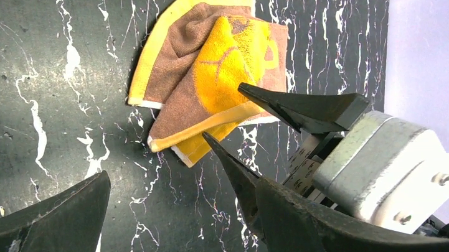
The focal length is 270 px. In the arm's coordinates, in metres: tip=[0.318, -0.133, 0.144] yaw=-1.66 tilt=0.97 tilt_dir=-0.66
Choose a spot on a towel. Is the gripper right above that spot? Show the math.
Towel: pixel (213, 48)
Where the gripper would land: (98, 152)
Gap right in the image ≈ 0.105 m
Gap up in the image ≈ 0.101 m
Image right, in the arm's axes = (cos(yaw), sin(yaw)) = (cos(-1.66), sin(-1.66)) = (-0.089, -0.996)
Image up, in the arm's axes = (-sin(yaw), cos(yaw)) = (0.996, -0.089)
Move = gap right * image right + gap up * image up = 0.105 * (-0.089, -0.996) + 0.101 * (0.996, -0.089) = (0.091, -0.114) m
Goal = tip + move = (0.318, -0.133) + (0.091, -0.114) = (0.409, -0.247) m
Length of the move = sqrt(0.091^2 + (-0.114)^2) = 0.146 m
Lined up (within 0.02 m)? 0.146 >= 0.02, so no
